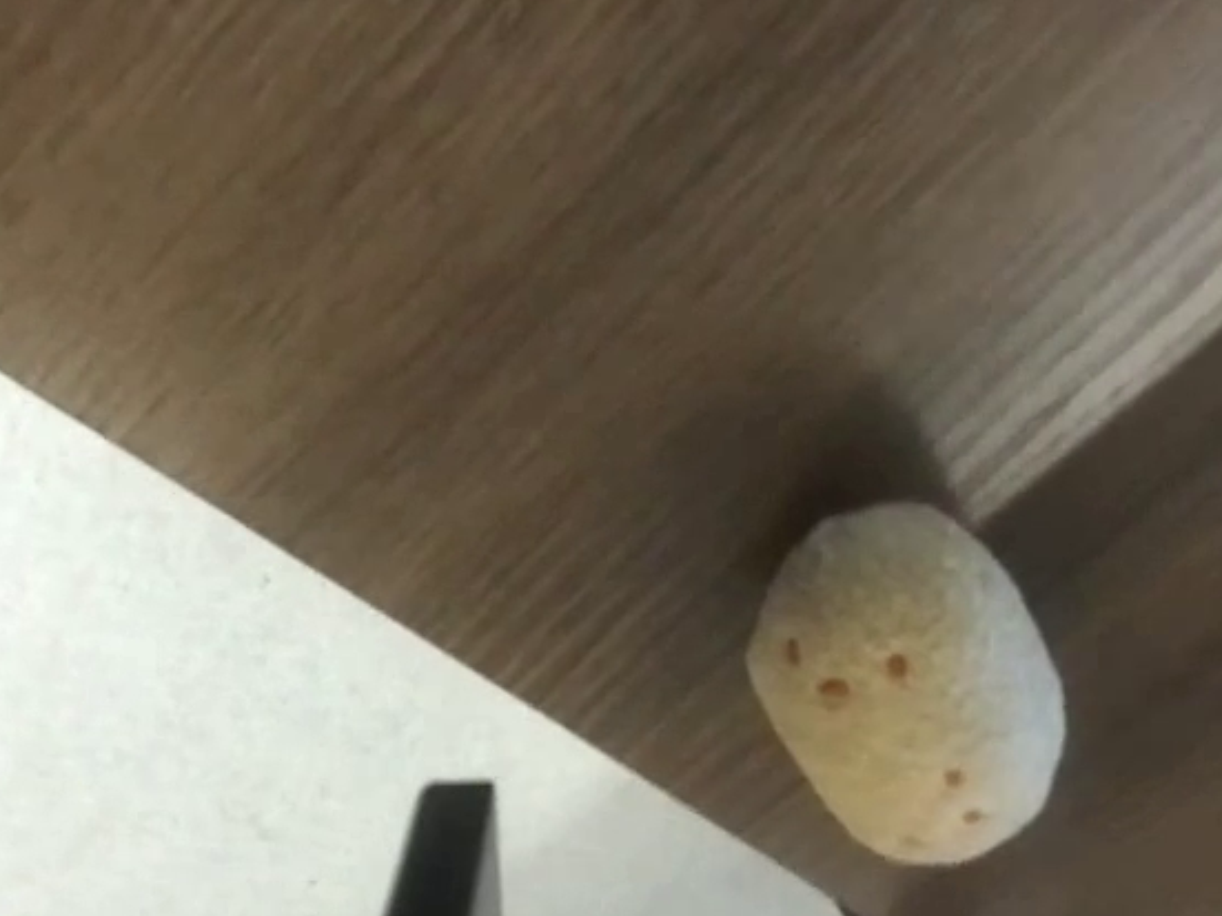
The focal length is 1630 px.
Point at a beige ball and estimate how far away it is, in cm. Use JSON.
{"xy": [903, 670], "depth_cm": 21.2}
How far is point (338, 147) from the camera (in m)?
0.19
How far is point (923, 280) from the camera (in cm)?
21.0
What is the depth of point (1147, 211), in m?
0.21
